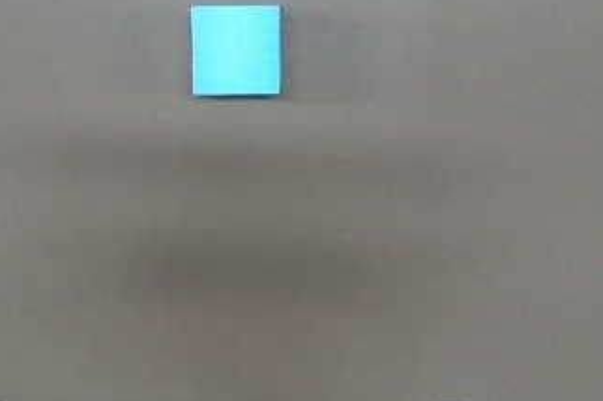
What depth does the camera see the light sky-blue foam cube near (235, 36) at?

49.7 centimetres

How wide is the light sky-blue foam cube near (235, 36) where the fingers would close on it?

5.9 centimetres

